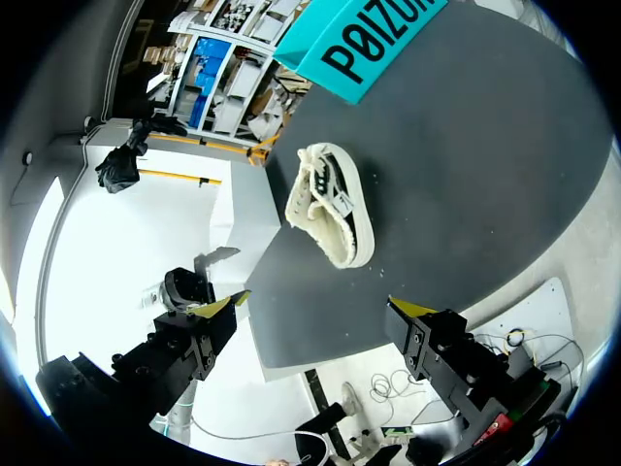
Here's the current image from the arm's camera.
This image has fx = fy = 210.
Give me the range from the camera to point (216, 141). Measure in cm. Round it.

Approximately 214 centimeters.

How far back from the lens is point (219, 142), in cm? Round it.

Approximately 216 centimeters.

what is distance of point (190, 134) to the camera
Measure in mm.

Approximately 1918 millimeters.

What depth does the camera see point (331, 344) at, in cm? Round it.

Approximately 38 centimeters.

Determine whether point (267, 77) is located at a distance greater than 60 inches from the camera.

Yep.

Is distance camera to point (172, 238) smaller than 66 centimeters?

Nope.

